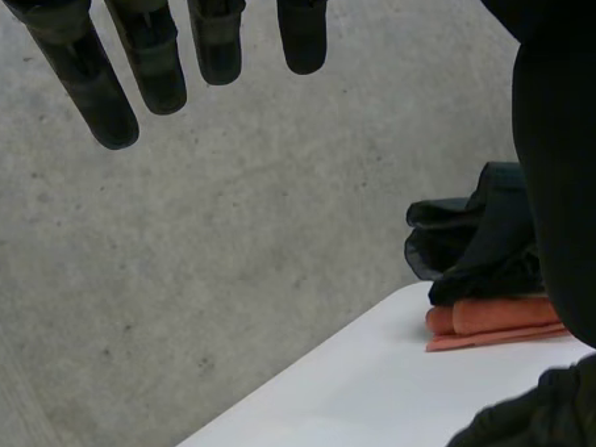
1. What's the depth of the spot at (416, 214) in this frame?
63.7 cm
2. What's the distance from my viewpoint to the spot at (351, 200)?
94.9 cm
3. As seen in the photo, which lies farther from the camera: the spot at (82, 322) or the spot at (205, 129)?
The spot at (205, 129)
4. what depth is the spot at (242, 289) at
77.3 cm
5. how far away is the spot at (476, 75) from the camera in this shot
129.3 cm
